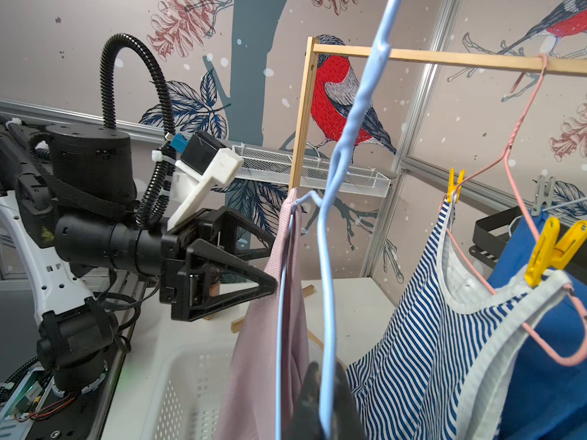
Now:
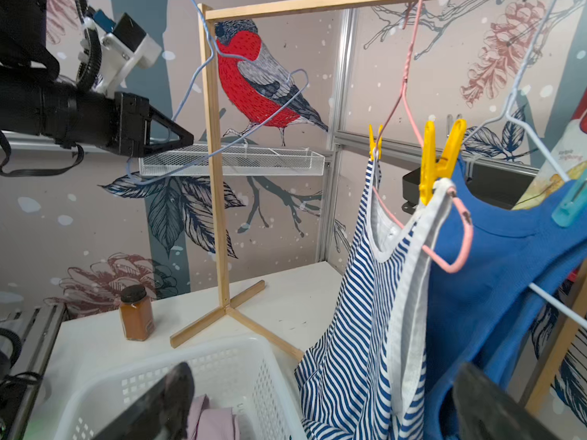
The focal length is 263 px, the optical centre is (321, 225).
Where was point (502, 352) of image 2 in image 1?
[582, 437]
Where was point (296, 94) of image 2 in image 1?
[372, 116]
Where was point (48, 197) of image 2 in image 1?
hidden
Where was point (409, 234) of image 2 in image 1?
[506, 305]
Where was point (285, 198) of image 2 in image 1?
[343, 211]
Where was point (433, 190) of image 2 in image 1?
[544, 276]
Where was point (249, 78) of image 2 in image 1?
[332, 98]
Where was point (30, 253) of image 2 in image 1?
hidden
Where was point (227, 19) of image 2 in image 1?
[334, 55]
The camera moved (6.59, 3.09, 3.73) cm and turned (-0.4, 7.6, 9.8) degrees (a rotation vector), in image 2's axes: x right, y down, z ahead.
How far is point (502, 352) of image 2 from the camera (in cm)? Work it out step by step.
Same point in image 1: (582, 437)
Lens distortion: small, but non-square pixels can throw off triangulation
Depth ≈ 21.0 cm
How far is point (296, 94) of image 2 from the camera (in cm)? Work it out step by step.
Same point in image 1: (372, 116)
Lens distortion: small, but non-square pixels can throw off triangulation
Depth ≈ 76.0 cm
